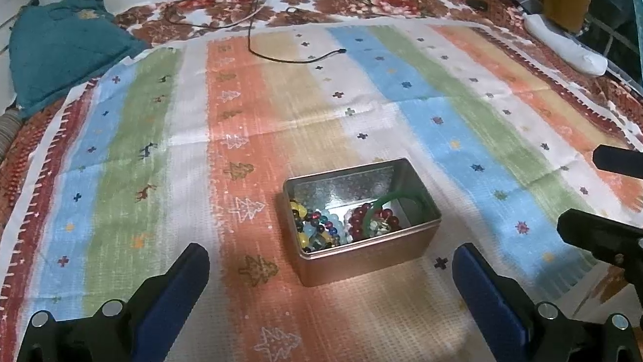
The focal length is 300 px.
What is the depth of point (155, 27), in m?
0.75
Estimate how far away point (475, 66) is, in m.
0.66
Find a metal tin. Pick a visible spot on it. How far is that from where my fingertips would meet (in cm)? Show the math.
Where the fingertips would meet: at (329, 242), depth ≈ 13.1 cm
Metal tin: at (337, 190), depth ≈ 33.3 cm
Ahead = object depth − fingertip depth = 33.3 − 13.1 = 20.2 cm
Right of the fingertips ≈ 0.8 cm
Down from the fingertips ≈ -0.5 cm
Distance = √(ahead² + right² + down²) = √(20.2² + 0.8² + (-0.5)²) = 20.2 cm
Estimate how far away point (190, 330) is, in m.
0.23
